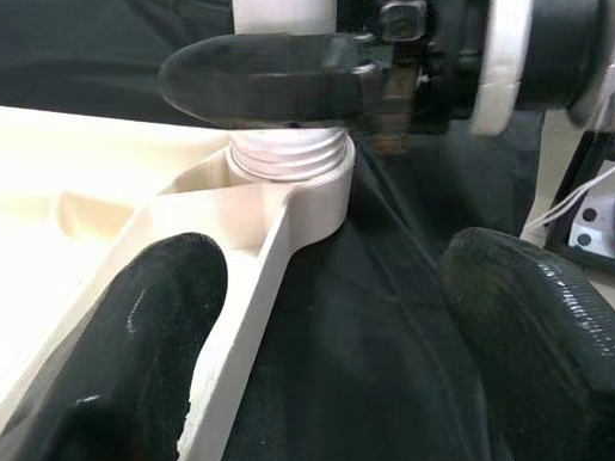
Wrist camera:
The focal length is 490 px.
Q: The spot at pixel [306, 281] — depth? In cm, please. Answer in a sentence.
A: From the lens, the spot at pixel [306, 281] is about 20.3 centimetres away.
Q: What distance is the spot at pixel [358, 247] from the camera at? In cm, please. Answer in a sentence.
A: The camera sees the spot at pixel [358, 247] at a depth of 21.6 centimetres.
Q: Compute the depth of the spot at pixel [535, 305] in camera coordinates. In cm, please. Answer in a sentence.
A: The spot at pixel [535, 305] lies at roughly 6.9 centimetres from the camera.
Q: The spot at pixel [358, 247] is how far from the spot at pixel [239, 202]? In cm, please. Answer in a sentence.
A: The distance from the spot at pixel [239, 202] to the spot at pixel [358, 247] is 5.9 centimetres.
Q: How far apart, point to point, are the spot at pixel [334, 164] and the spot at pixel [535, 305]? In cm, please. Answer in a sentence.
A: From the spot at pixel [334, 164] to the spot at pixel [535, 305] it is 13.2 centimetres.
